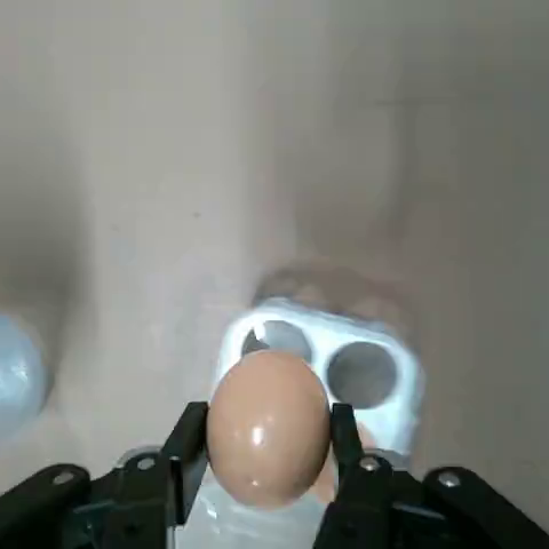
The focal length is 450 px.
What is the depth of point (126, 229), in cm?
25.4
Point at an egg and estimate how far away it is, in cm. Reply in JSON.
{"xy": [268, 427], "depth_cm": 13.1}
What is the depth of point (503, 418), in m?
0.254
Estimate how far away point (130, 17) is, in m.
0.233
